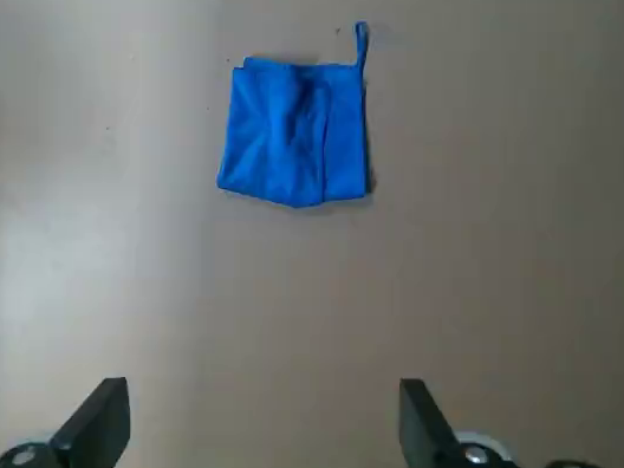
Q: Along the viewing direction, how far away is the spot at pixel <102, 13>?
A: The depth is 47.3 cm.
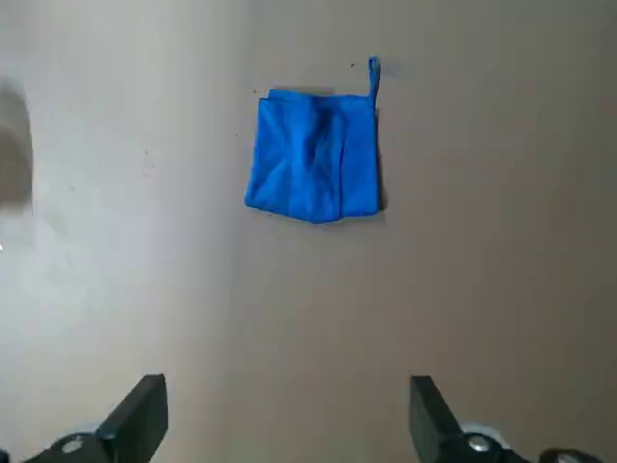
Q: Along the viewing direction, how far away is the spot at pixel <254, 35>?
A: The depth is 48.9 cm.
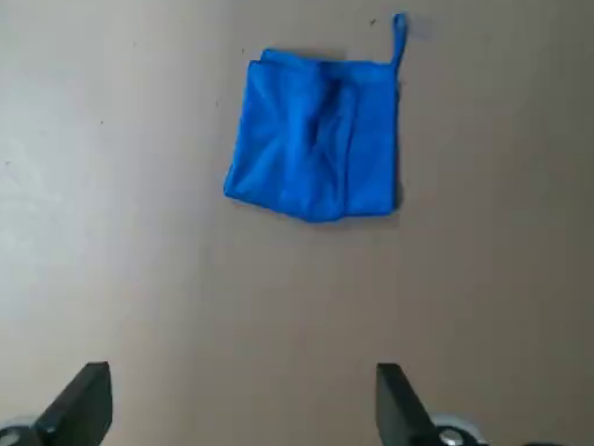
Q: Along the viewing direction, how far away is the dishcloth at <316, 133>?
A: The depth is 41.7 cm.
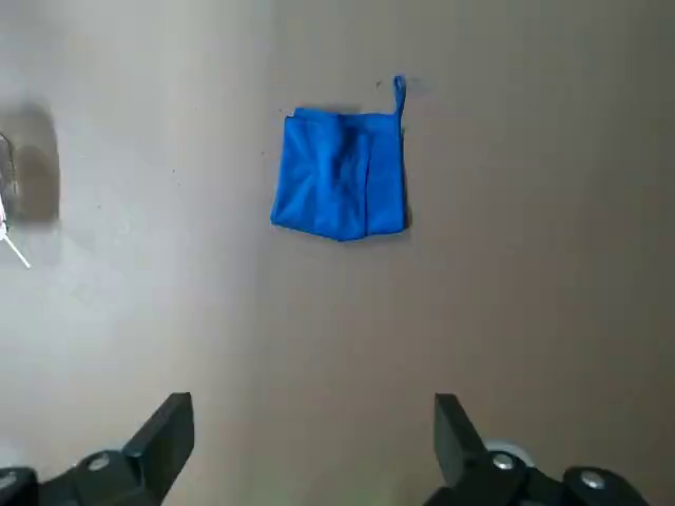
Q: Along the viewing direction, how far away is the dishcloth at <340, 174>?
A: The depth is 49.3 cm.
